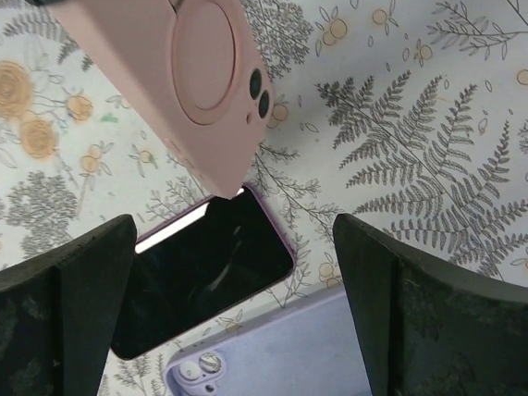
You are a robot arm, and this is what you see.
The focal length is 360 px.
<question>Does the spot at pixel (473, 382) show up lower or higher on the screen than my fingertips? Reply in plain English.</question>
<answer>In the image, the spot at pixel (473, 382) appears lower than the fingertips.</answer>
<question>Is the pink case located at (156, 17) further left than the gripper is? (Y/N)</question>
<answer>Y</answer>
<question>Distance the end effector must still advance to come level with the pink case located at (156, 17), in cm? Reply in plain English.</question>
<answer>The along-axis distance from the fingertips to the pink case located at (156, 17) works out to 3.2 centimeters.</answer>
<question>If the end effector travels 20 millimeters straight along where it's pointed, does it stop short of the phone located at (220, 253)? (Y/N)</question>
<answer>Y</answer>
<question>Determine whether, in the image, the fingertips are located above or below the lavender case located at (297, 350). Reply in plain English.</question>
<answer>In the image, the fingertips are above the lavender case located at (297, 350).</answer>
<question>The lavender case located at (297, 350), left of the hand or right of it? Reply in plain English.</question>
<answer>For alignment with the lavender case located at (297, 350), the direction of travel is right.</answer>
